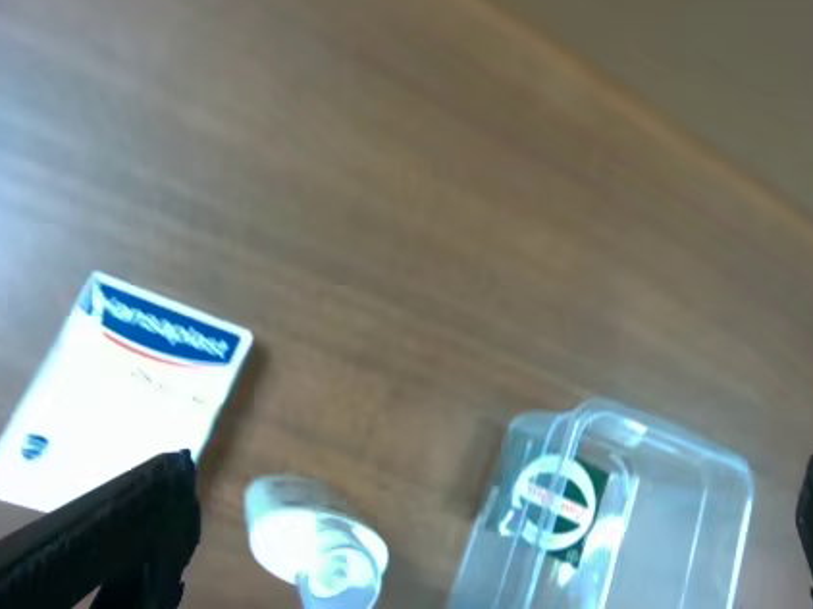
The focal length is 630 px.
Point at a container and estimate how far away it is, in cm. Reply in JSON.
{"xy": [613, 513], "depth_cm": 42.6}
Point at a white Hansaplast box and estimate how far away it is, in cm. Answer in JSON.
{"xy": [135, 378], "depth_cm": 30.5}
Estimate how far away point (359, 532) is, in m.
0.255
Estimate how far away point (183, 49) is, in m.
0.379
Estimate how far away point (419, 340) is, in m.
0.407
